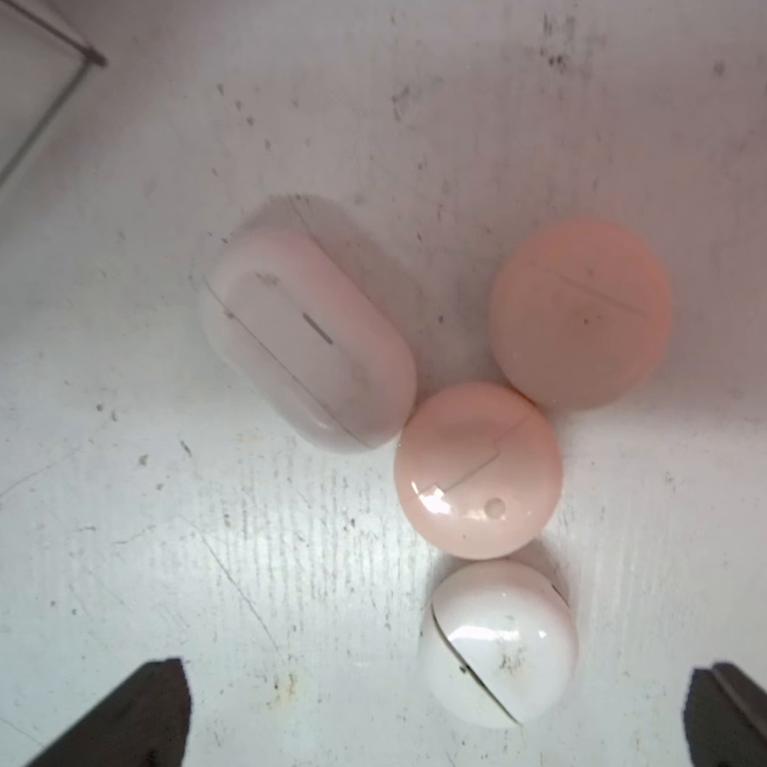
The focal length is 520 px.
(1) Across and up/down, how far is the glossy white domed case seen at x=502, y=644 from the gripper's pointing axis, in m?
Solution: 0.015 metres right / 0.043 metres down
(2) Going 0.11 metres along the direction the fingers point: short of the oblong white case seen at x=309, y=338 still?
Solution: No
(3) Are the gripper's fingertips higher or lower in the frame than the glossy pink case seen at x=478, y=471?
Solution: Lower
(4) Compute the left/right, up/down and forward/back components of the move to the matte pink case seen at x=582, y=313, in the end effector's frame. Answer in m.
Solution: 0.034 metres right / 0.045 metres up / 0.069 metres forward
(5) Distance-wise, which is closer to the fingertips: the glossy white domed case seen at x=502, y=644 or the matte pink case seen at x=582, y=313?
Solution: The glossy white domed case
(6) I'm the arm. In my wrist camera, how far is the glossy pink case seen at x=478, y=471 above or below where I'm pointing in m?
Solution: 0.006 metres up
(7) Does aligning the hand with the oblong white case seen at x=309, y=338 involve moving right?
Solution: No
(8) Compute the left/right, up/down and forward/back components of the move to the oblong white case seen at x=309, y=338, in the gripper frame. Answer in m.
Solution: 0.037 metres left / 0.040 metres up / 0.066 metres forward
